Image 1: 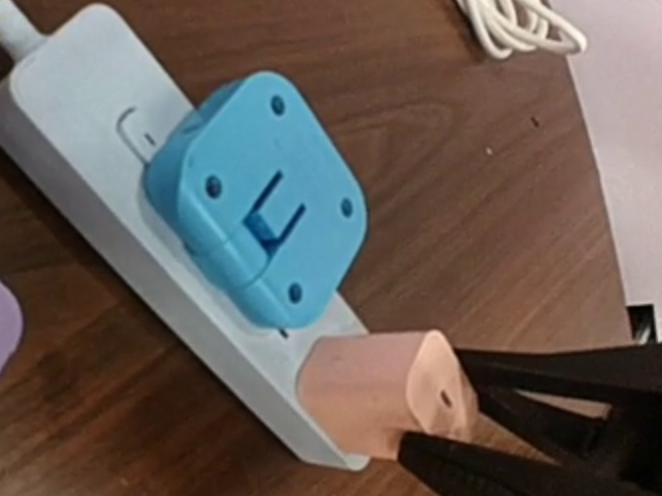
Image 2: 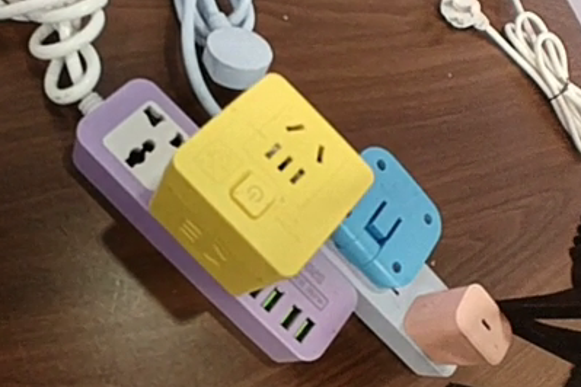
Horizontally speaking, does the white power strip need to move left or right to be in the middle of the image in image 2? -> Left.
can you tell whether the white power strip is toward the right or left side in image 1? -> Left.
